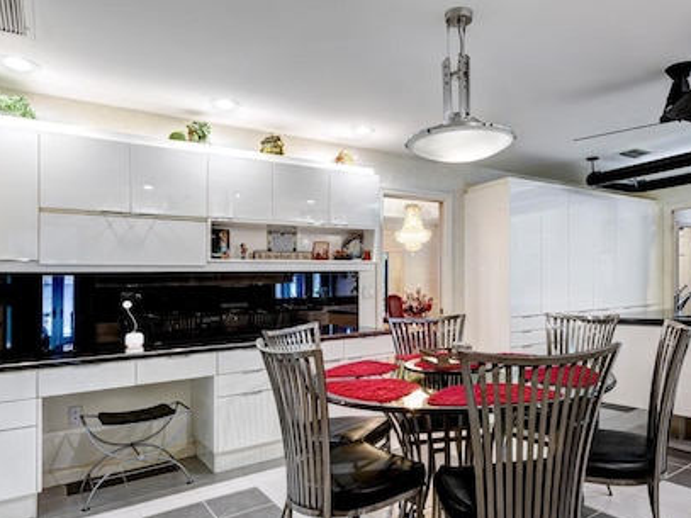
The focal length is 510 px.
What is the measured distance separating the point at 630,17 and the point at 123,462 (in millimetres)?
4099

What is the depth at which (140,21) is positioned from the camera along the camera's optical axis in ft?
8.75

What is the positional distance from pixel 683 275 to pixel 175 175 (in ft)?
20.8

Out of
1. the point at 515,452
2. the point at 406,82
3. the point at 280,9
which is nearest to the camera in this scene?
the point at 515,452

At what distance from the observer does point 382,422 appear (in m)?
2.65

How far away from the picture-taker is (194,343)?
3.66 m

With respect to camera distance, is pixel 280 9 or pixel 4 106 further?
pixel 4 106

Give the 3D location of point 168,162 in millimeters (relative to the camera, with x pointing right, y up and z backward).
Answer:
(-1173, 653, -3701)

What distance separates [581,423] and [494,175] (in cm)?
424

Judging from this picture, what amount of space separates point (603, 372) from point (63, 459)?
135 inches

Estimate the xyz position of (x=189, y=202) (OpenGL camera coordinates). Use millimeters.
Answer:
(-1061, 384, -3755)

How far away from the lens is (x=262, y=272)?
4.24 metres

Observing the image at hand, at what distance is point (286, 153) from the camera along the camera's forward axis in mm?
4445

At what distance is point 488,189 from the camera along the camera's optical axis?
4.93 meters

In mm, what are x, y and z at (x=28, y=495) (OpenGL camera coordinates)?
(-1675, -1272, -2943)

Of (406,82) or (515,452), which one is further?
(406,82)

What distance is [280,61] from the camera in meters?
3.06

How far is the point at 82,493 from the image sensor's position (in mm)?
3308

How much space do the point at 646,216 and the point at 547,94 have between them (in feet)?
11.4

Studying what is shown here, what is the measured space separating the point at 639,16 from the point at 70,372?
3.57m

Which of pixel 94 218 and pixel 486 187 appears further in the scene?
pixel 486 187

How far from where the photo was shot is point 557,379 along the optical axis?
152cm

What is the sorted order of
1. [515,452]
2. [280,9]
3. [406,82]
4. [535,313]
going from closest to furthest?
1. [515,452]
2. [280,9]
3. [406,82]
4. [535,313]
